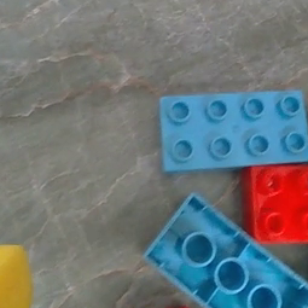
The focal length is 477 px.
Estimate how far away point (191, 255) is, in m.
0.187
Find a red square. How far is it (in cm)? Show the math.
Location: (289, 203)
Endpoints: (283, 165), (286, 243)
Apparent size = √((286 - 283)² + (243 - 165)²) = 78 px
Real size ≈ 3.2 cm
Depth = focal length · real size / apparent size = 477 · 3.2 / 78 = 19.6 cm
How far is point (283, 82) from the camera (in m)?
0.232
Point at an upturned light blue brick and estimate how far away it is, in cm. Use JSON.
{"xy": [233, 274], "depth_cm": 18.6}
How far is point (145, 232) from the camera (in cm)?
20.3
